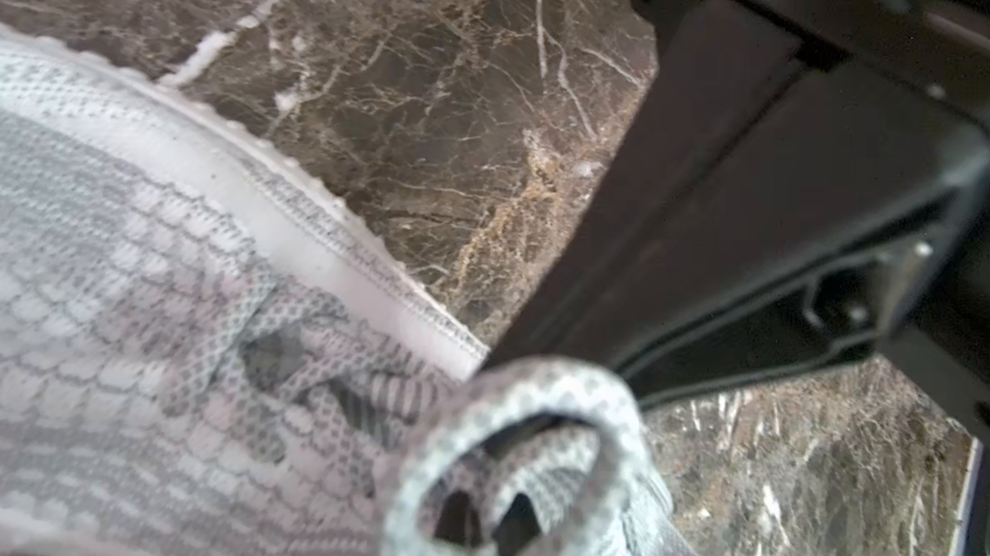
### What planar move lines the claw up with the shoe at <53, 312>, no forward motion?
left: 3.6 inches / up: 0.6 inches

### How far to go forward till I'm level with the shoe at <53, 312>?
1.3 inches

